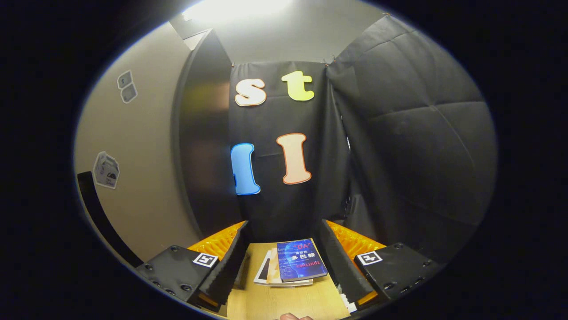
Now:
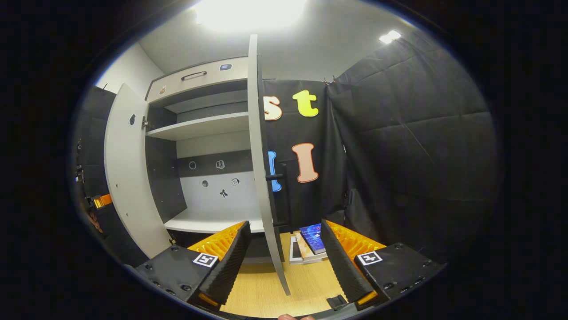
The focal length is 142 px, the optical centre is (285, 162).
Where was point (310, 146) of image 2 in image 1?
[302, 137]
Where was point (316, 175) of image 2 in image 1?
[308, 175]
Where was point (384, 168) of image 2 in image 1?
[400, 172]
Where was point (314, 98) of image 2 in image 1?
[309, 79]
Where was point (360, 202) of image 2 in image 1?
[364, 213]
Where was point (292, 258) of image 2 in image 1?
[257, 279]
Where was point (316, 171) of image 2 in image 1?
[308, 170]
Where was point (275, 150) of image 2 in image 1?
[254, 142]
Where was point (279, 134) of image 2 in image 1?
[261, 122]
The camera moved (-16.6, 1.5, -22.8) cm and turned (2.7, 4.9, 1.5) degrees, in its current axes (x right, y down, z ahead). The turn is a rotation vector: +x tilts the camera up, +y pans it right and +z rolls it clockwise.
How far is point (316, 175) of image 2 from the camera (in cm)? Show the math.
Same point in image 1: (308, 175)
Lens distortion: small
Without the rotation = (308, 175) rotated by (-2.7, -4.9, -1.5) degrees = (296, 181)
Shift in x = 296 - 316 = -20 px
Pixels from centre = 296 - 285 = 11 px
Depth = (focal length * move right - pixels from centre * move ahead) / shift = (142 * (-16.6) - 11 * (-22.8)) / (-20) = (-2357.2 - (-250.8)) / (-20) = -2106.4 / (-20) = 105.3 cm
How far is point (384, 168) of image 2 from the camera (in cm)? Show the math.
Same point in image 1: (400, 172)
Lens distortion: too large to triangulate
Depth by eye ≈ 68.1 cm
